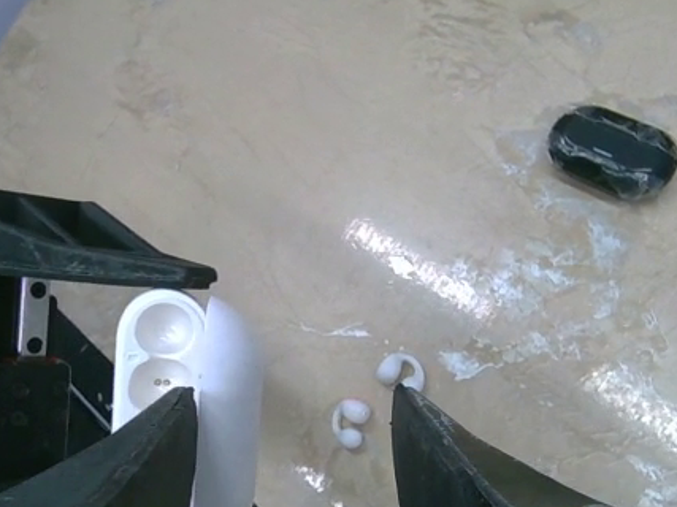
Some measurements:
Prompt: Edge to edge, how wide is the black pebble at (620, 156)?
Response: 3.9 centimetres

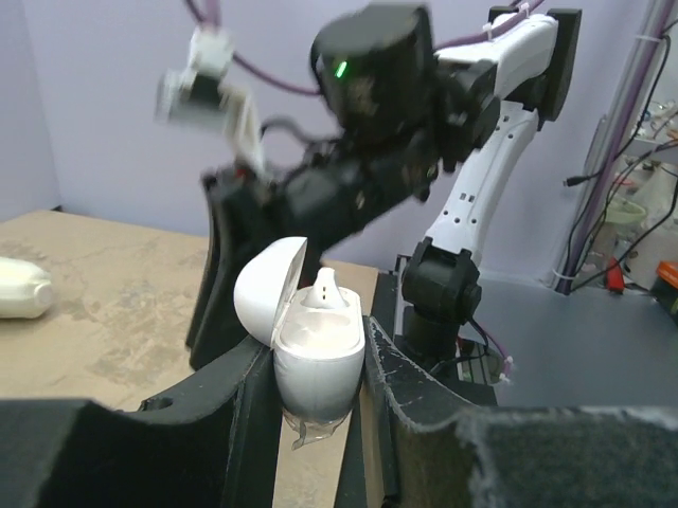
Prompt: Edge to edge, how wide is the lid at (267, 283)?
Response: 1.6 centimetres

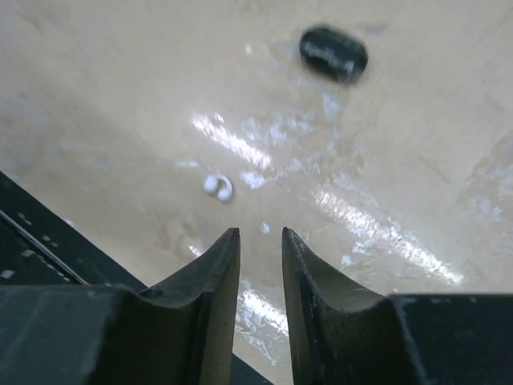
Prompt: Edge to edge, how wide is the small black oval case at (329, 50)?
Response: 4.0 centimetres

